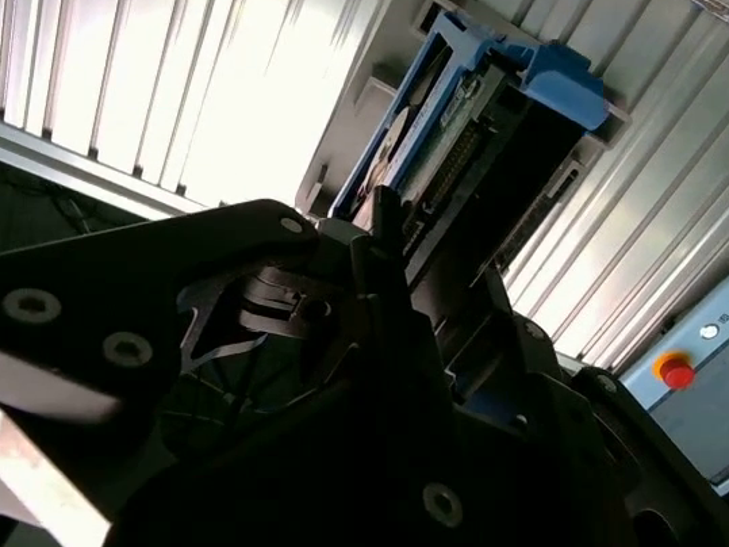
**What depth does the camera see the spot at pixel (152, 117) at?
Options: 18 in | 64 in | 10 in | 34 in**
18 in

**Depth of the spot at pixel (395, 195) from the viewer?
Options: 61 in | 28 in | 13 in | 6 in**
6 in

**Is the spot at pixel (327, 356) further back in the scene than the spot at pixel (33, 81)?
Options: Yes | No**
No

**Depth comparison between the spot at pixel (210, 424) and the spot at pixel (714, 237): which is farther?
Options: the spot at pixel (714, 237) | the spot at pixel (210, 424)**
the spot at pixel (210, 424)

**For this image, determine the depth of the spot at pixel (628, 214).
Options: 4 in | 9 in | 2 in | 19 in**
19 in

